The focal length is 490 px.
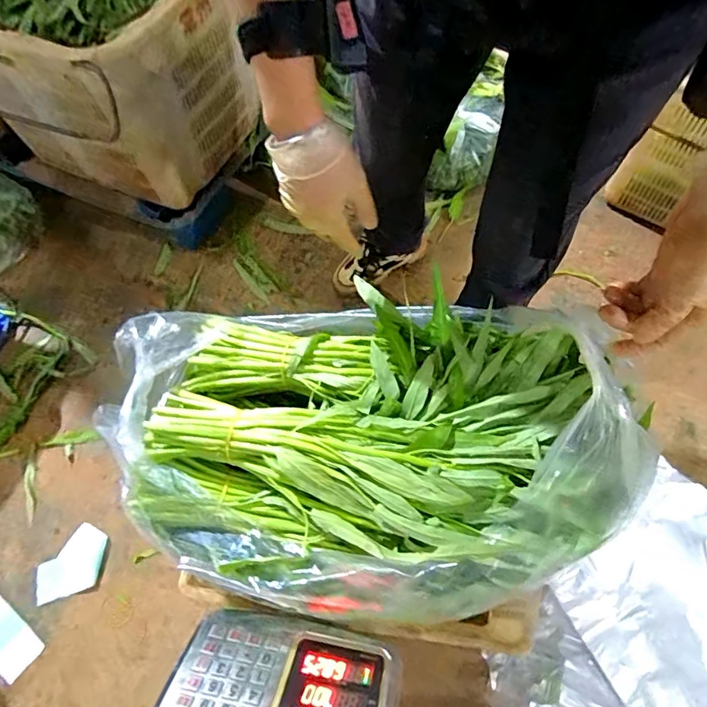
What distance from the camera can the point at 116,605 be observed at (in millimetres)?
905

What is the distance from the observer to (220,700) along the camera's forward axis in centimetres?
49.8

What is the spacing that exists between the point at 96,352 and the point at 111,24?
662 mm

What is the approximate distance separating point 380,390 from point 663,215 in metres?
0.882

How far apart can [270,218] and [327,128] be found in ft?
2.861

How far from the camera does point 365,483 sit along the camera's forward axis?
1.655 feet

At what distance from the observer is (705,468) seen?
3.077 ft

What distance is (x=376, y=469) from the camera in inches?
19.83

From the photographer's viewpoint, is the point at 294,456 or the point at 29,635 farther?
the point at 29,635

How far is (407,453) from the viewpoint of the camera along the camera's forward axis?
0.519 metres

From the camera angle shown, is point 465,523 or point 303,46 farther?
point 465,523

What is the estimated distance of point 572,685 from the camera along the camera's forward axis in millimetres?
752

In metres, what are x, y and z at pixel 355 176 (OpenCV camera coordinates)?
(0.006, -0.162, 0.477)

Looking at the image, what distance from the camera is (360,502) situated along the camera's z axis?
508mm

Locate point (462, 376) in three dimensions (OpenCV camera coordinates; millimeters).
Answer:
(123, 28, 535)

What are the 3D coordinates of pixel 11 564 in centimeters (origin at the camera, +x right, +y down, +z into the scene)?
(-62.6, 39.8, 95.8)

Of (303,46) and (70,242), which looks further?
(70,242)

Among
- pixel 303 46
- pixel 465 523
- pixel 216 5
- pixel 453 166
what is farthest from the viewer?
pixel 453 166

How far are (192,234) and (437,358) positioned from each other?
0.796m

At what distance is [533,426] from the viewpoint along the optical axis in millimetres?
495

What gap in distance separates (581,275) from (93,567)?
1184mm

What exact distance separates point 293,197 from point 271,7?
140 mm

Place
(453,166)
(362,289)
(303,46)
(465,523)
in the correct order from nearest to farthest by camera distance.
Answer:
(303,46)
(465,523)
(362,289)
(453,166)
